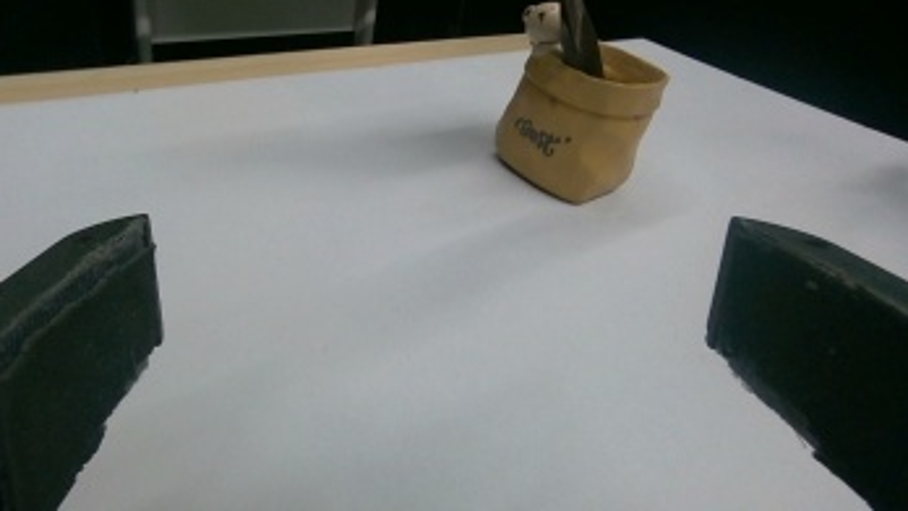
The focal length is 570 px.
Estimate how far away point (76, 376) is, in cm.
6.7
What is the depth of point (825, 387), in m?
0.071
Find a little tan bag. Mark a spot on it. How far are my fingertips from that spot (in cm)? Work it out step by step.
Where the fingertips would meet: at (431, 235), depth ≈ 11.4 cm
Little tan bag: at (577, 116), depth ≈ 31.3 cm
Ahead = object depth - fingertip depth = 31.3 - 11.4 = 19.9 cm
Right of the fingertips ≈ 9.8 cm
Down from the fingertips ≈ -5.3 cm
Total distance = √(ahead² + right² + down²) = √(19.9² + 9.8² + (-5.3)²) = 22.8 cm
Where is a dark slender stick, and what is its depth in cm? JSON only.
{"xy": [577, 29], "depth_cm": 29.1}
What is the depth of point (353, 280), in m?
0.258
